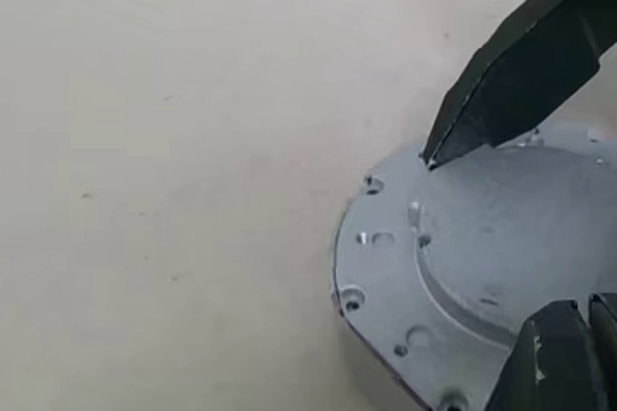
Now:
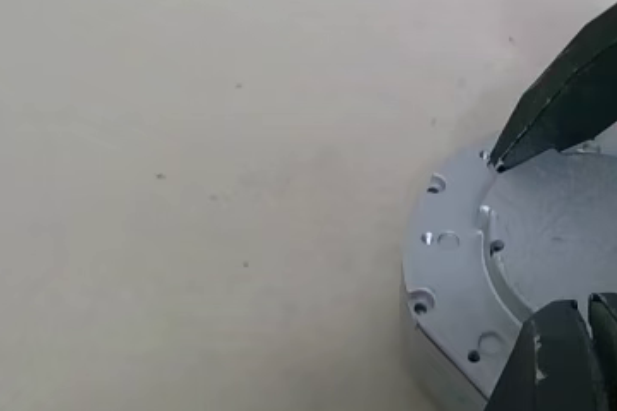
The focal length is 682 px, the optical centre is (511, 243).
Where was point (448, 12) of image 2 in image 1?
[382, 12]
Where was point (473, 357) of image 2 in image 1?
[399, 350]
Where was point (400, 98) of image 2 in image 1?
[333, 101]
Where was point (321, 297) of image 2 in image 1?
[252, 304]
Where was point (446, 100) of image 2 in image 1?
[380, 99]
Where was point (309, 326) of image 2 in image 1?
[240, 334]
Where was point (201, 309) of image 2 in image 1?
[129, 324]
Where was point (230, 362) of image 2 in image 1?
[160, 375]
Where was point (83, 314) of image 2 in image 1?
[8, 337]
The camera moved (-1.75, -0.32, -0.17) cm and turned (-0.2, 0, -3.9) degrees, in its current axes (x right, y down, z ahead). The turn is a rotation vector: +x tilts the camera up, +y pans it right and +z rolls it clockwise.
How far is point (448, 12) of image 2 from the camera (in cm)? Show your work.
Match in image 1: (382, 12)
Lens distortion: small
With the camera's turn undone = (382, 12) rotated by (0.2, 0, 3.9) degrees = (398, 1)
Disparity in x = 398 - 448 = -50 px
Pixels from centre = 398 - 511 = -113 px
Depth = (focal length · move right - pixels from centre · move ahead) / disparity = (682 · (-1.75) - (-113) · (-0.17)) / (-50) = (-1193.5 - 19.21) / (-50) = -1212.71 / (-50) = 24.3 cm
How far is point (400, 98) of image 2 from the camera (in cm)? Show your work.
Match in image 1: (333, 101)
Lens distortion: small
With the camera's turn undone = (333, 101) rotated by (0.2, 0, 3.9) degrees = (343, 87)
Disparity in x = 343 - 400 = -57 px
Pixels from centre = 343 - 511 = -168 px
Depth = (focal length · move right - pixels from centre · move ahead) / disparity = (682 · (-1.75) - (-168) · (-0.17)) / (-57) = (-1193.5 - 28.56) / (-57) = -1222.06 / (-57) = 21.4 cm
